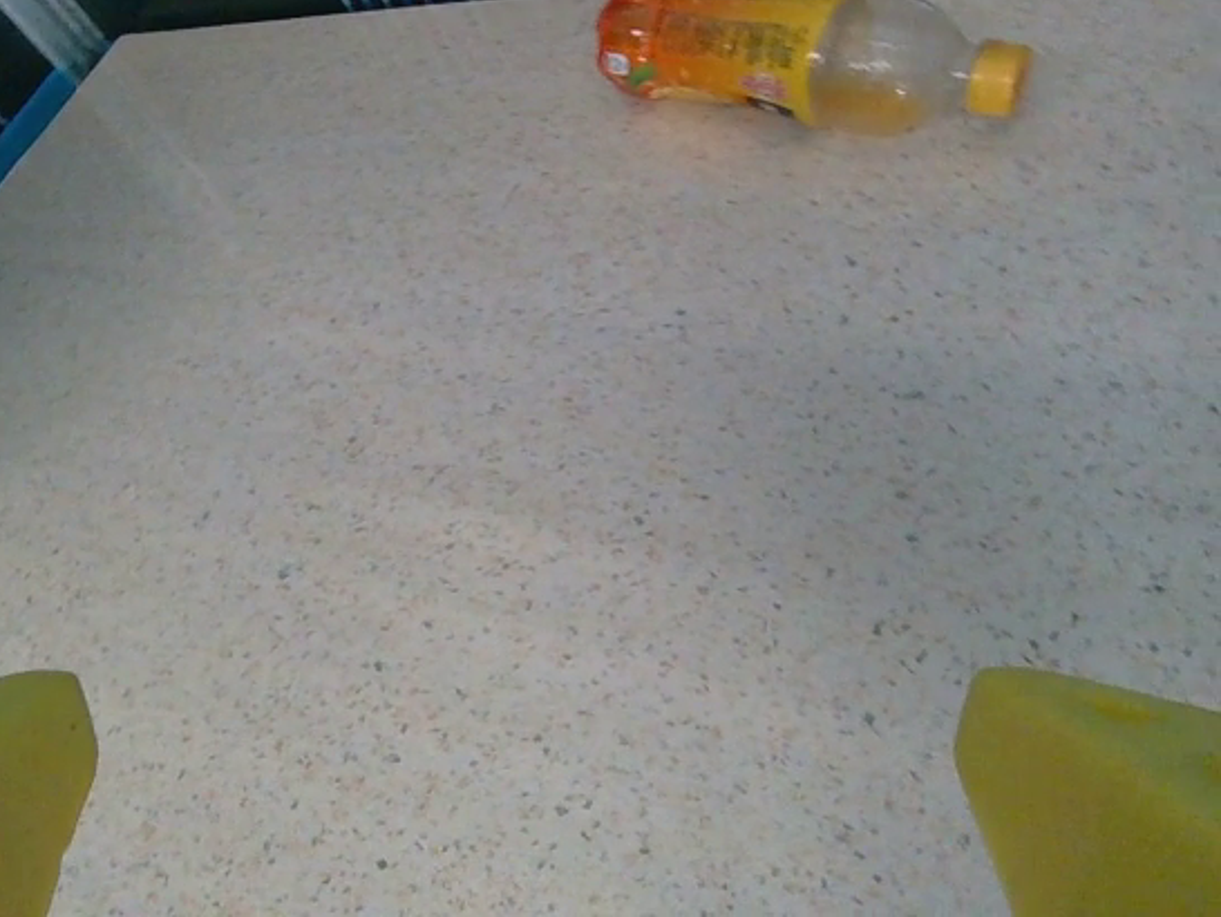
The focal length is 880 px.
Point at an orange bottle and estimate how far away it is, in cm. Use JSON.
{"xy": [797, 57], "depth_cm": 40.1}
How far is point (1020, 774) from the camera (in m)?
0.083
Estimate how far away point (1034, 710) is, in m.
0.081
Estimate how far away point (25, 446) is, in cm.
52.1
